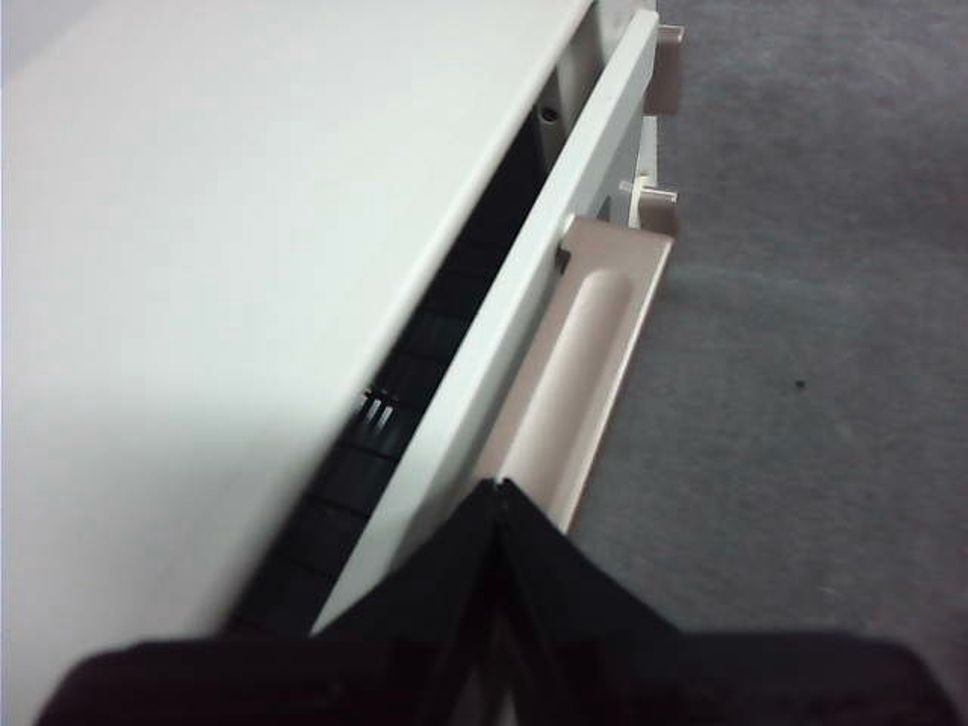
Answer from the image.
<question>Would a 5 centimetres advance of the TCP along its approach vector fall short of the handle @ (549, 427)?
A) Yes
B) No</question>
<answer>B) No</answer>
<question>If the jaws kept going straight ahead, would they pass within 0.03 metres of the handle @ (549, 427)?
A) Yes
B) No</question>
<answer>A) Yes</answer>
